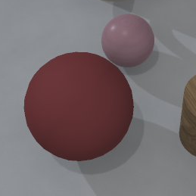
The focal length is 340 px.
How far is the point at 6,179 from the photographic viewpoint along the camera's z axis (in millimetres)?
230

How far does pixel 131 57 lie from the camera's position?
0.240 m

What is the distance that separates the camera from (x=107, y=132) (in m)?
0.187

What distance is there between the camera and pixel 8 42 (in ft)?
0.979

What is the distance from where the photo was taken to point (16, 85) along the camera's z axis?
0.272m

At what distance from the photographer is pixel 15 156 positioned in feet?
0.781
